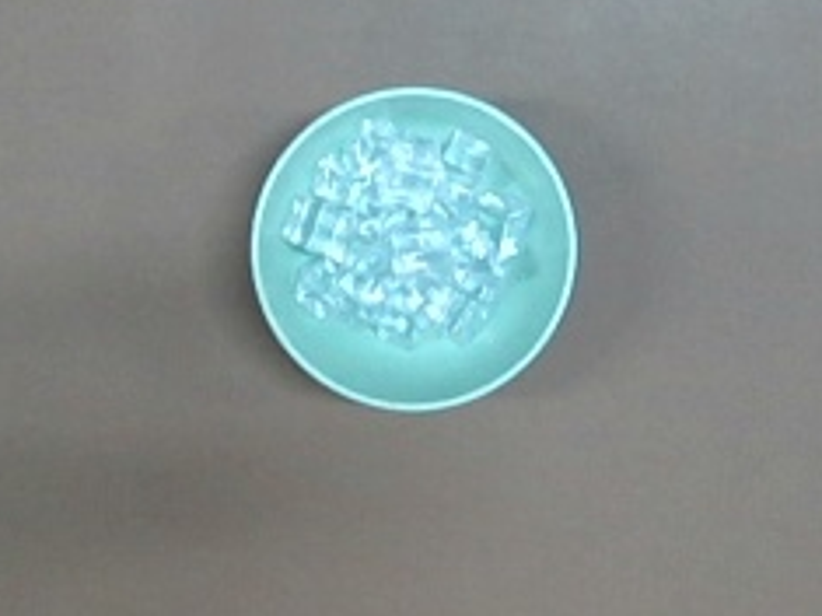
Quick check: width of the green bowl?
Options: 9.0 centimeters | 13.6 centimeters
13.6 centimeters
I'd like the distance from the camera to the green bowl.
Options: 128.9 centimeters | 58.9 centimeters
58.9 centimeters
